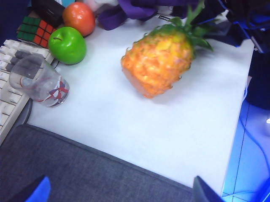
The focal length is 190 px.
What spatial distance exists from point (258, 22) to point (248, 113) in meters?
0.916

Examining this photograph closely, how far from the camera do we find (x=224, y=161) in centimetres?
29.6

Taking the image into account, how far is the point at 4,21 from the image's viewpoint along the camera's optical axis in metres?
0.498

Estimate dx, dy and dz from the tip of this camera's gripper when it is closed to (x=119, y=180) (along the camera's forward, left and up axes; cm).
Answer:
(20.3, 2.1, -8.5)

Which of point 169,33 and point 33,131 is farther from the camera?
point 33,131

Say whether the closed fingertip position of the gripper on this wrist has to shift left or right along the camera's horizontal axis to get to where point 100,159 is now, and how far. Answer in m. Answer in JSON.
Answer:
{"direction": "left", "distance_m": 0.054}

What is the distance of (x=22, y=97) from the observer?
41.0 cm

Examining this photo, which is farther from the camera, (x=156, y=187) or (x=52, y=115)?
(x=52, y=115)

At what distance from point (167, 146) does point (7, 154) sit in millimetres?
300

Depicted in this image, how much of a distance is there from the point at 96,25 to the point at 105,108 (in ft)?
0.818

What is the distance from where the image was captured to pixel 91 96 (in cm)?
41.0

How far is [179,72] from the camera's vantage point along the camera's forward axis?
313 mm

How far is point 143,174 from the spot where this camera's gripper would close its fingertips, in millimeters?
212

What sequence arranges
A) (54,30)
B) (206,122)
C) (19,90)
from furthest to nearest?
1. (54,30)
2. (19,90)
3. (206,122)

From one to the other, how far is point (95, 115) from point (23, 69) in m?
0.174

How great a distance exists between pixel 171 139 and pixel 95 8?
1.177ft

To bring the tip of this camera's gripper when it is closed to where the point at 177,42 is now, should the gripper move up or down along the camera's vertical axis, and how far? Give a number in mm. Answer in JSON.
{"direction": "up", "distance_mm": 130}

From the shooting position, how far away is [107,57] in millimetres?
449

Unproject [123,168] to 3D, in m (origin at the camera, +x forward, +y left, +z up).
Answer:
(0.304, 0.023, -0.107)

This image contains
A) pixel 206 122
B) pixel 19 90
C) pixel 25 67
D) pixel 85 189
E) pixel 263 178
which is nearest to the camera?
pixel 85 189

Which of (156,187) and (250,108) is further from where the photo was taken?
(250,108)

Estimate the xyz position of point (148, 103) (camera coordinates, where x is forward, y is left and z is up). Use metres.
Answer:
(0.370, -0.019, -0.004)

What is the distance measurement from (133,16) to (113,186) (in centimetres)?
33.9

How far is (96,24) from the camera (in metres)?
0.510

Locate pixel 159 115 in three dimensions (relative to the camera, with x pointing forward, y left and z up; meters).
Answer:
(0.353, -0.039, -0.026)

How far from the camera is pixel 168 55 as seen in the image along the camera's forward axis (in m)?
0.294

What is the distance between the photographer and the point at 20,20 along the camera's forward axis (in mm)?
537
